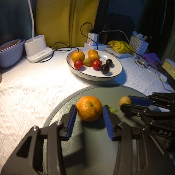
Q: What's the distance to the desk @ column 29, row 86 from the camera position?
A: It's roughly 6.7 inches from the lens.
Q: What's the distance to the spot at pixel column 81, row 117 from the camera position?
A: It's roughly 4.7 inches from the lens.
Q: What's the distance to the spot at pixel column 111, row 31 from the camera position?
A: It's roughly 13.3 inches from the lens.
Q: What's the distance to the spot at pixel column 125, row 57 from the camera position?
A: It's roughly 14.7 inches from the lens.
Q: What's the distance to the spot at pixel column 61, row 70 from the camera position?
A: It's roughly 9.1 inches from the lens.
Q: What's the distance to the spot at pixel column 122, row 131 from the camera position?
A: It's roughly 2.5 inches from the lens.
